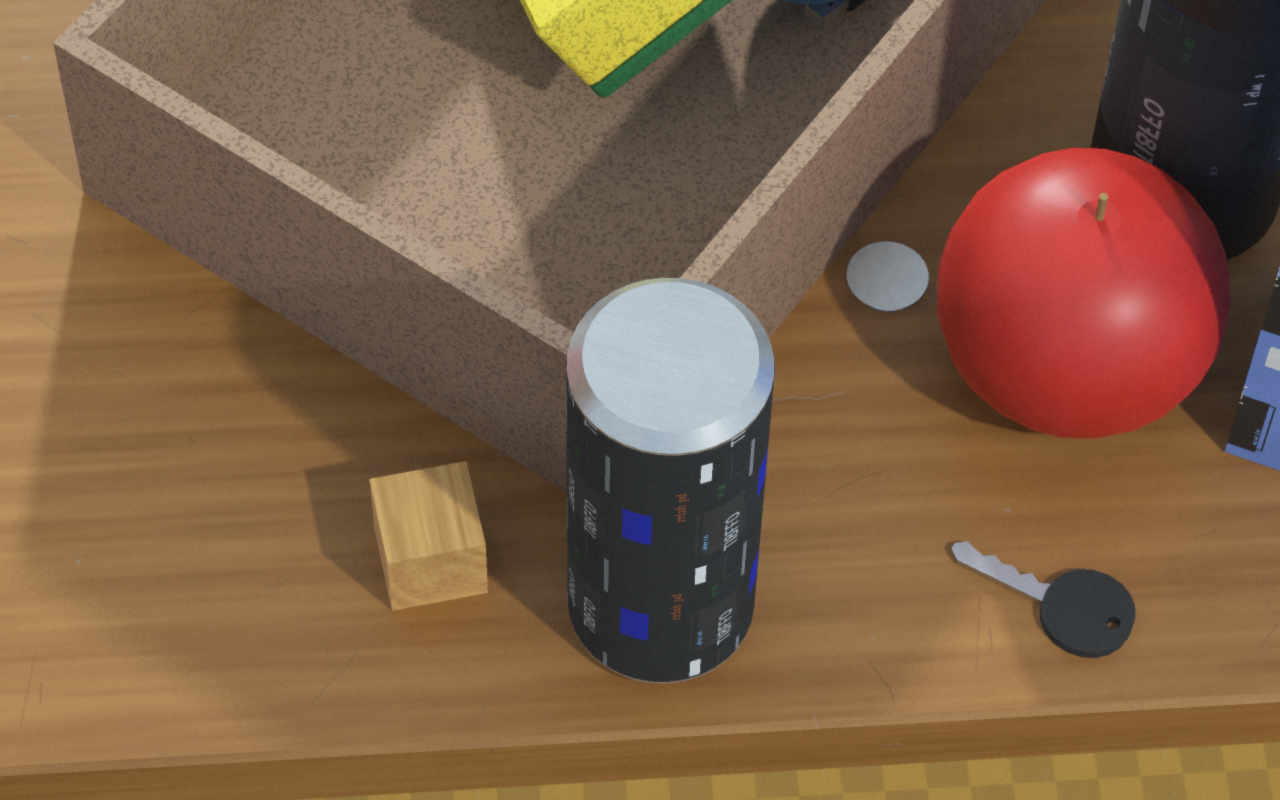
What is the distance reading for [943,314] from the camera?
103.1cm

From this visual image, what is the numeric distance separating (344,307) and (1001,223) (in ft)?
0.63

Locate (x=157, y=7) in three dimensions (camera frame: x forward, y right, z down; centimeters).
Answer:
(106.3, -14.3, -11.6)

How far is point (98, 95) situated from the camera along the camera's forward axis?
3.420 feet

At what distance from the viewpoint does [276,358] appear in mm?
1068

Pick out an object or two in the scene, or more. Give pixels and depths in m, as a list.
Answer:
- cube (429, 535): 1.006 m
- can (666, 476): 0.911 m

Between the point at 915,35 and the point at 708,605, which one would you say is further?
the point at 915,35

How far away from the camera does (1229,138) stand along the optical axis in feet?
3.39

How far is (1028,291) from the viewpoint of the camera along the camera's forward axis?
1002 mm

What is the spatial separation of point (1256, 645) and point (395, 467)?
0.25 meters

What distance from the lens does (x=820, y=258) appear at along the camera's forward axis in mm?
1077

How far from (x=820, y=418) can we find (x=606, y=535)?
13.2 cm

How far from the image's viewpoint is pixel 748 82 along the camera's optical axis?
112.1cm

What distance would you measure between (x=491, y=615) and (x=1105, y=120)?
0.23 m

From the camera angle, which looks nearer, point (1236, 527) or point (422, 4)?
point (1236, 527)

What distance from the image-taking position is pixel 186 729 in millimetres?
1004

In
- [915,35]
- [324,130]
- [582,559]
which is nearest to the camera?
[582,559]

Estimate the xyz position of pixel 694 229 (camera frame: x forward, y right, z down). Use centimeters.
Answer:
(109.1, 1.7, -5.2)
